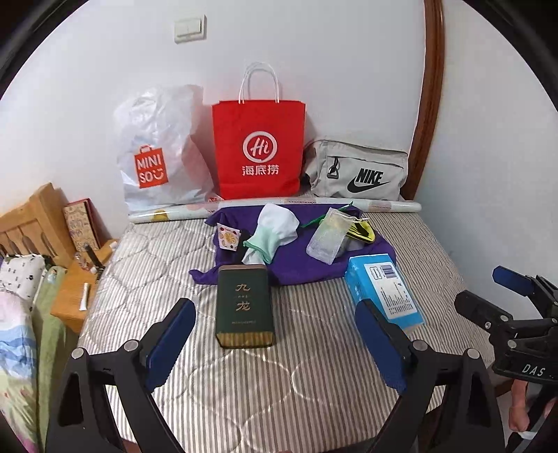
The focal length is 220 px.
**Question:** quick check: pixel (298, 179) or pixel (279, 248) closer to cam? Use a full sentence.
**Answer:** Looking at pixel (298, 179) and pixel (279, 248), the camera sits closer to pixel (279, 248).

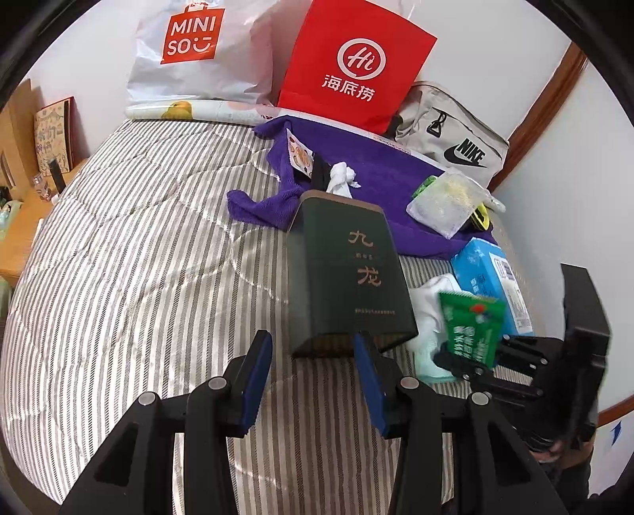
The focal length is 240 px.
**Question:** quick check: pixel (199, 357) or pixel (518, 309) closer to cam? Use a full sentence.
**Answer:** Looking at pixel (199, 357) and pixel (518, 309), the camera sits closer to pixel (199, 357).

